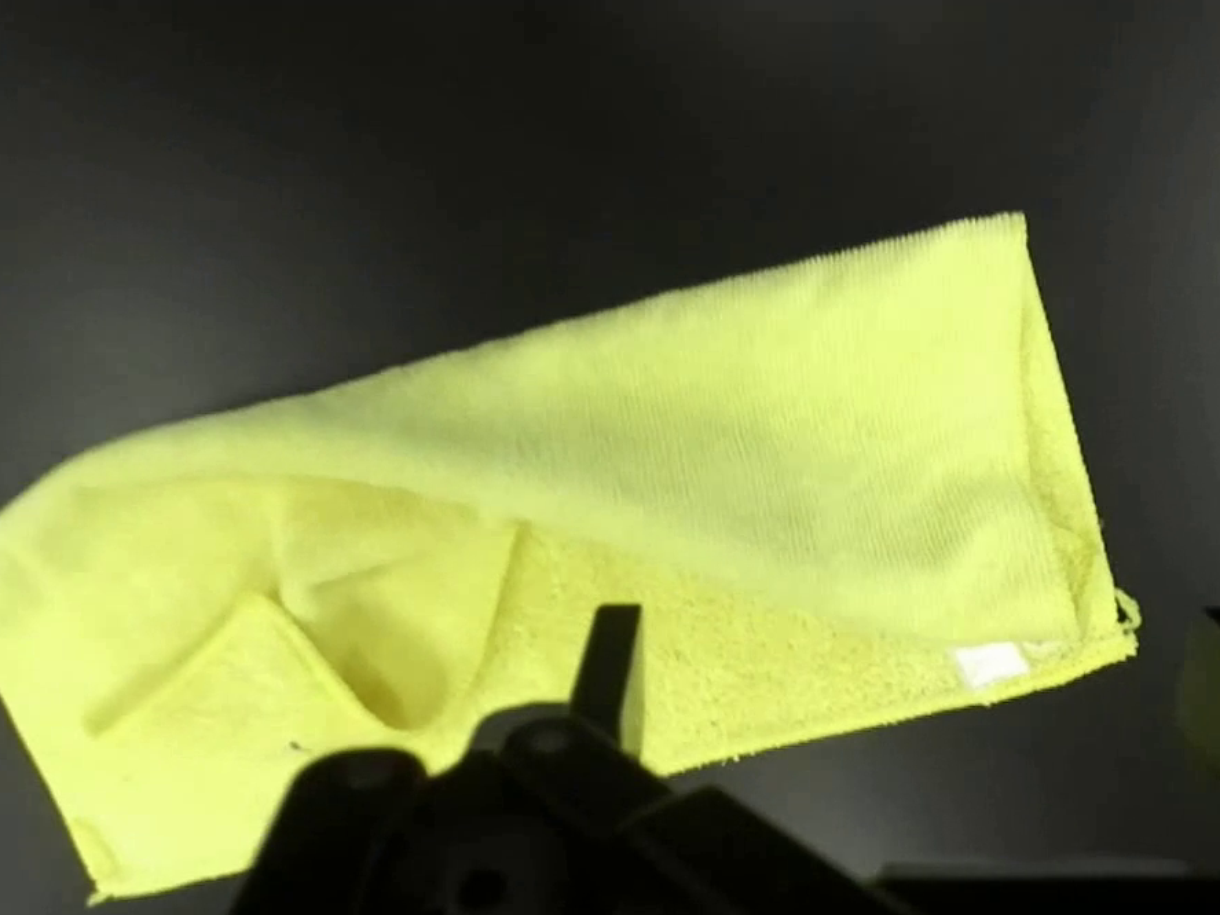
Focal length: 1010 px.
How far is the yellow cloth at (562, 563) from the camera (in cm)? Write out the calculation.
Real size ≈ 35.7 cm
Edge pixels: (4, 701), (1075, 437)
Size in the image = √((1075 - 4)² + (701 - 437)²) = 1103 px
Distance = focal length × real size / size in the image = 1010 × 35.7 / 1103 = 32.7 cm
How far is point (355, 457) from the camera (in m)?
0.291
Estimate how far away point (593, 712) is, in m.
0.125
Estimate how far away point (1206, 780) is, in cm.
33.2
